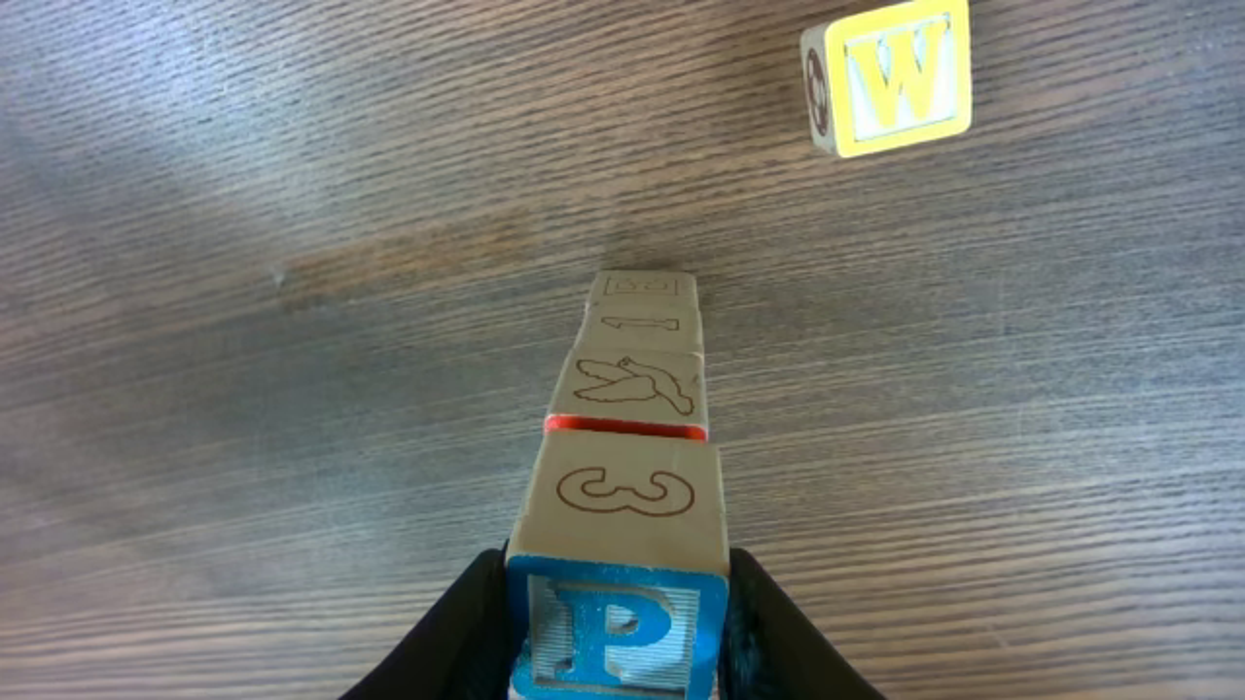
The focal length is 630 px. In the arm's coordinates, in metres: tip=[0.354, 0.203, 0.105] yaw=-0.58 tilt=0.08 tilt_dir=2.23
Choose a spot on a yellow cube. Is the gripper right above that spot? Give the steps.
Yellow cube: pixel (888, 67)
Where the gripper would land: (615, 580)
Offset right in the image ≈ 0.054 m
Offset up in the image ≈ 0.073 m
Image right, in the arm's axes = (cos(yaw), sin(yaw)) = (cos(-0.58), sin(-0.58)) = (0.836, -0.548)
Image up, in the arm's axes = (-sin(yaw), cos(yaw)) = (0.548, 0.836)
Move = offset right × image right + offset up × image up = 0.054 × (0.836, -0.548) + 0.073 × (0.548, 0.836) = (0.085, 0.031) m
New position = tip + move = (0.354, 0.203) + (0.085, 0.031) = (0.439, 0.234) m
Length of the move = √(0.085² + 0.031²) = 0.090 m
Lined up (within 0.02 m)? 0.090 ≥ 0.02, so no
